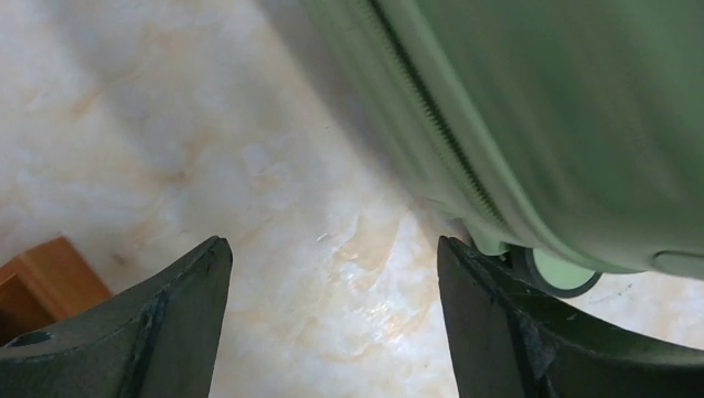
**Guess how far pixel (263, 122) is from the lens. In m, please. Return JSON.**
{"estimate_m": 0.257}

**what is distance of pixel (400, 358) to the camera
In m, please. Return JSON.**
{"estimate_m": 0.284}

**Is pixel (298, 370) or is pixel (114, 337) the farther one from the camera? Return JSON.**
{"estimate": "pixel (298, 370)"}

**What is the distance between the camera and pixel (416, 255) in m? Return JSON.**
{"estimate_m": 0.281}

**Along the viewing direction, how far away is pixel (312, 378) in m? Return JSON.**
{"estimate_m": 0.274}

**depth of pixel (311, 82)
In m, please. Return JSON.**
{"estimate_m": 0.260}

